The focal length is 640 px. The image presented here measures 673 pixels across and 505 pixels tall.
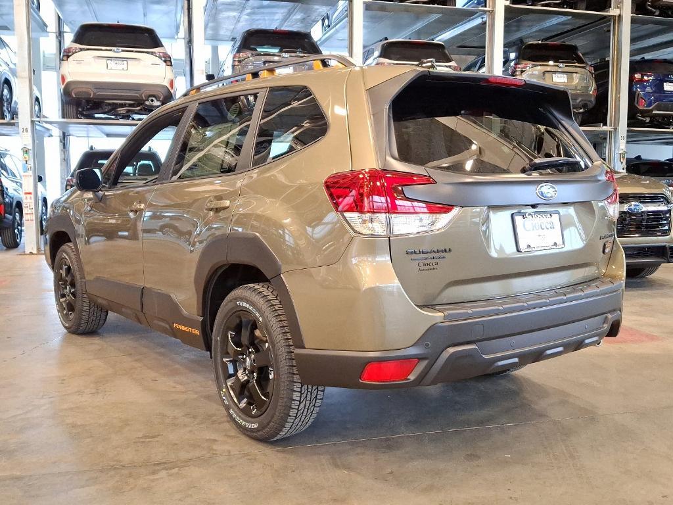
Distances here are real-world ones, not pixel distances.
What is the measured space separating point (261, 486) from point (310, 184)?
1.13 metres

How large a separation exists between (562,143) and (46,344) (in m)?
3.59

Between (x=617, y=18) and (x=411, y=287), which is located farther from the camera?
(x=617, y=18)

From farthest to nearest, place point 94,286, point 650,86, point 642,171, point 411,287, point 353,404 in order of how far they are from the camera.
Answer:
point 650,86 → point 642,171 → point 94,286 → point 353,404 → point 411,287

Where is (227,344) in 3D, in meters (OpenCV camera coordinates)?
(-0.49, 0.41, 2.84)

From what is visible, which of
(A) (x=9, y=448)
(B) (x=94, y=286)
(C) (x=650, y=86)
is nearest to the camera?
(A) (x=9, y=448)

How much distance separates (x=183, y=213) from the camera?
3059 mm

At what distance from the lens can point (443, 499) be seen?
2.24m

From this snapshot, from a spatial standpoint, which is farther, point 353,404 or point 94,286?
point 94,286

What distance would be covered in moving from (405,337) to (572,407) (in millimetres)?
1437

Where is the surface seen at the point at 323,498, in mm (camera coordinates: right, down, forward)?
(-46, 872, 2258)

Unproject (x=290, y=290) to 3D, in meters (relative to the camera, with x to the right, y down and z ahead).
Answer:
(-0.17, 0.14, 2.39)

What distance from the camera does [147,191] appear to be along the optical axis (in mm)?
3480

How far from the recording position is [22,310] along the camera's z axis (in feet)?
18.7

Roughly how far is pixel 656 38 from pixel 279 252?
14006 millimetres

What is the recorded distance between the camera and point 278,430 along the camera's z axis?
2.58 m

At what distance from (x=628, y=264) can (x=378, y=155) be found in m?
4.94

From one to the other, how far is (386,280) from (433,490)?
0.80 meters

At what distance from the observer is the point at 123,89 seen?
29.5 ft

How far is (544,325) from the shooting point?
2.45 metres

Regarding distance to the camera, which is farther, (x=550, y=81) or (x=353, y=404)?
(x=550, y=81)

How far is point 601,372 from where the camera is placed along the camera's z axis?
12.3ft

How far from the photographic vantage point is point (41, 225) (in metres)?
11.8
